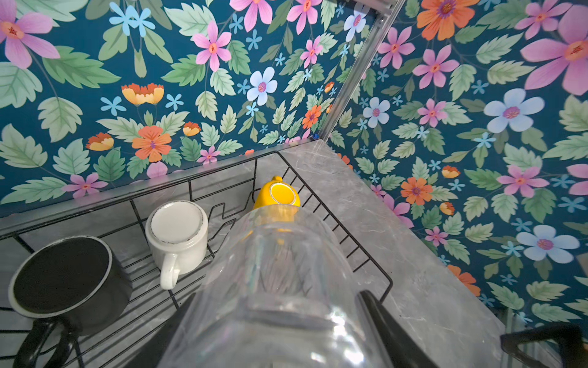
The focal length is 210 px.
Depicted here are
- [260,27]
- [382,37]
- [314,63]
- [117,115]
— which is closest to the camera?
[117,115]

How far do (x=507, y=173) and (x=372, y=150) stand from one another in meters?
0.33

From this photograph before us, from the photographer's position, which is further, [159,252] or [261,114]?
[261,114]

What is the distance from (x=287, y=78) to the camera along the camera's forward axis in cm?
52.6

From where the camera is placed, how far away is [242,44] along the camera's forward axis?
0.40 m

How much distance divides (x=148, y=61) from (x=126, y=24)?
4.9 centimetres

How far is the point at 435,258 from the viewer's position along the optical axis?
22.98 inches

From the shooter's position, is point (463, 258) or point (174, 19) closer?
point (174, 19)

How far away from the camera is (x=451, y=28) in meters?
0.49

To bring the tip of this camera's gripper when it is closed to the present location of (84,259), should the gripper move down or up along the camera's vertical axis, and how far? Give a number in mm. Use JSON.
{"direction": "down", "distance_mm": 25}

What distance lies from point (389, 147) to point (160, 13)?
65.2 cm

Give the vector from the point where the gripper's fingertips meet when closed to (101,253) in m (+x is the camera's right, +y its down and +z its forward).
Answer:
(-0.207, 0.021, 0.142)

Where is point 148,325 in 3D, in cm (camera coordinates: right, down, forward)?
(-19.7, 19.3, 30.4)

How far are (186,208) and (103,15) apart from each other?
258 millimetres

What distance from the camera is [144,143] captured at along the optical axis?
410 millimetres

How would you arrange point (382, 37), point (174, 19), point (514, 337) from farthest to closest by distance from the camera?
point (382, 37) > point (174, 19) > point (514, 337)

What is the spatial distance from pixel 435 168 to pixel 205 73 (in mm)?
639

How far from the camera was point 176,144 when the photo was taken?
0.46 metres

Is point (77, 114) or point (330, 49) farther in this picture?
point (330, 49)

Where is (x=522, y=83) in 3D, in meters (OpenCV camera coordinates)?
(0.506, -0.202, 0.432)

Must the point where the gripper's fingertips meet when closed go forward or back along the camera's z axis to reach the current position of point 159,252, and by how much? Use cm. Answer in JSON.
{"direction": "forward", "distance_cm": 18.8}

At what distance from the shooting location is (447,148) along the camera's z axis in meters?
0.56

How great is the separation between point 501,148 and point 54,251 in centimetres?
82.0

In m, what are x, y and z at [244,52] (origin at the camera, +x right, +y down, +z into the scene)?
(-0.075, -0.252, 0.414)

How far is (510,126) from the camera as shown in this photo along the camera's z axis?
1.517 feet

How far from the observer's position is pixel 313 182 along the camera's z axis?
61.7cm

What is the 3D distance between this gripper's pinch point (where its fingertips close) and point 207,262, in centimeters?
33.0
